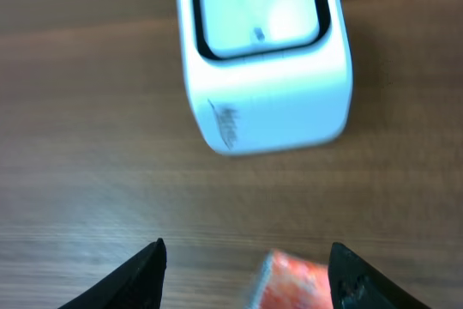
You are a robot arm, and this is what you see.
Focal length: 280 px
Looking down the gripper's axis, the fingertips are behind the white scanner by 8 cm.
Lining up the fingers on the white scanner means moving them 1 cm to the right and 5 cm up.
